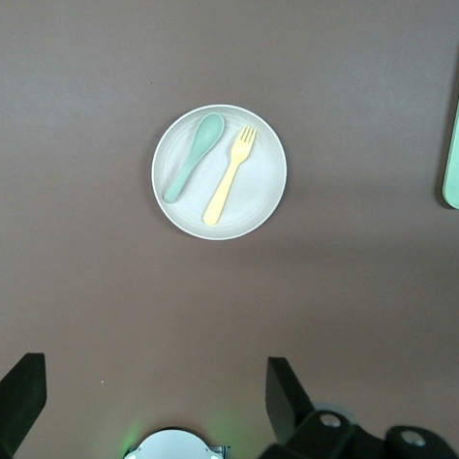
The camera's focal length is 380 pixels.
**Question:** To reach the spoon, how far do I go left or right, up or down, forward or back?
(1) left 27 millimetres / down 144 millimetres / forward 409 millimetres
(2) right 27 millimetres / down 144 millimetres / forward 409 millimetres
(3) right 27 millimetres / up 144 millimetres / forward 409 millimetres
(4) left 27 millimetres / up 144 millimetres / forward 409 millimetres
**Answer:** (3)

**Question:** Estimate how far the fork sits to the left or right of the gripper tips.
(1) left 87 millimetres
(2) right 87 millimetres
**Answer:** (2)

